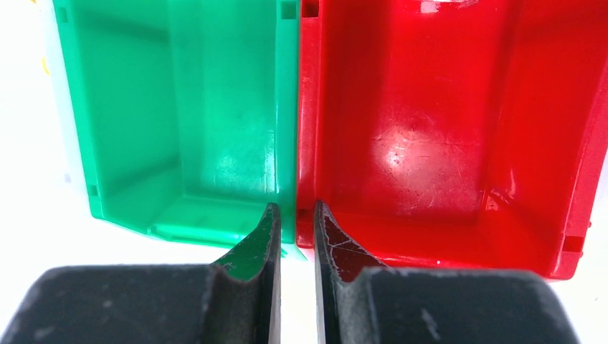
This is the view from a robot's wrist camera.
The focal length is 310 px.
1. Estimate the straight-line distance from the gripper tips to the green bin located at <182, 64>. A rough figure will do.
about 15 centimeters
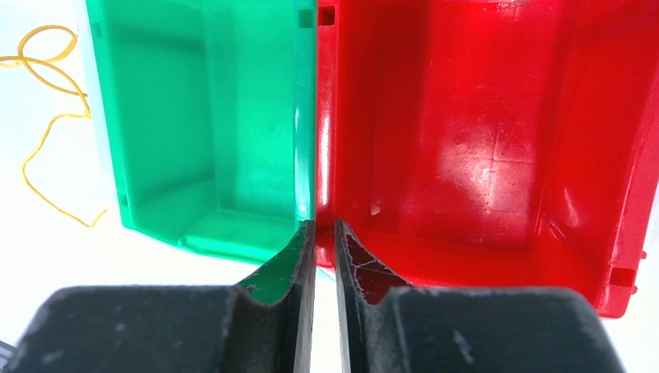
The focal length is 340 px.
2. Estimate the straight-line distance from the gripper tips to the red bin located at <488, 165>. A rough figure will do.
about 11 centimeters
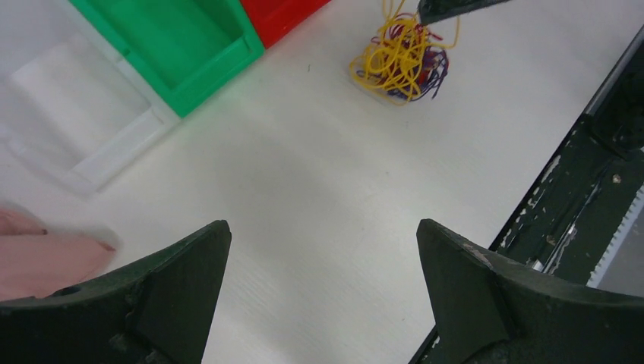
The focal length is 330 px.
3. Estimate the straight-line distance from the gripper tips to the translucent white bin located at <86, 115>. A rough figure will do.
about 35 centimeters
